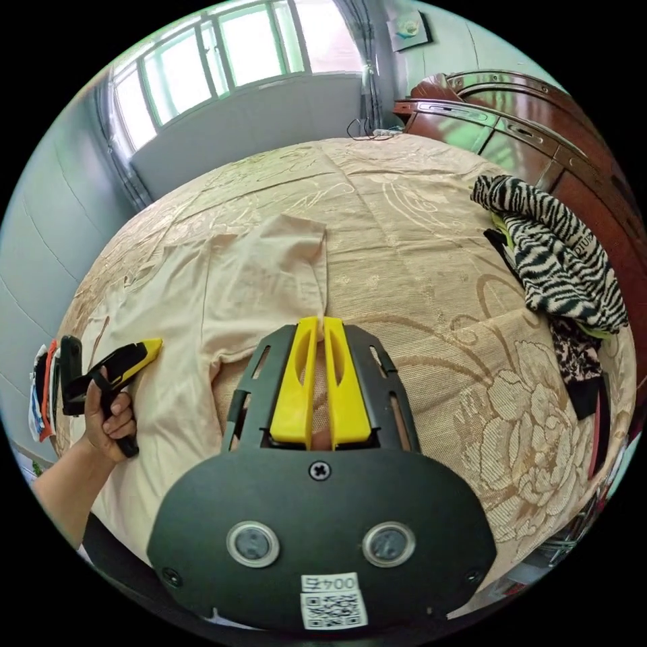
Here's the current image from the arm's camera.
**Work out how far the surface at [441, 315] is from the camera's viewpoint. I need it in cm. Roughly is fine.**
About 21 centimeters.

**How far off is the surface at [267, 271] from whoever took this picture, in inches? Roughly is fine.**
About 10 inches.

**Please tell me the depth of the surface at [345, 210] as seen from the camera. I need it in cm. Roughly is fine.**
About 35 centimeters.

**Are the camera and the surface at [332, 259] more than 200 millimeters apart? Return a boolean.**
True

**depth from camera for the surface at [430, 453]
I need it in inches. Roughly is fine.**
About 6 inches.

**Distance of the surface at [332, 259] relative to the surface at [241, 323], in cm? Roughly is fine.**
About 16 centimeters.

